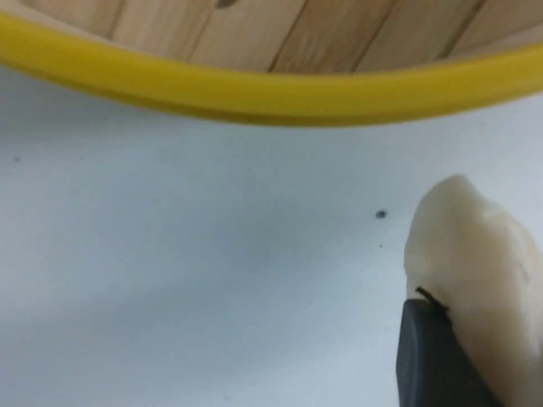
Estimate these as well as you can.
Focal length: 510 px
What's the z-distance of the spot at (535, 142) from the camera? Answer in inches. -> 5.2 inches
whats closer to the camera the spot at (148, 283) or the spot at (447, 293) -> the spot at (447, 293)
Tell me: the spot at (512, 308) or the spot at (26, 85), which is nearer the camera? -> the spot at (512, 308)
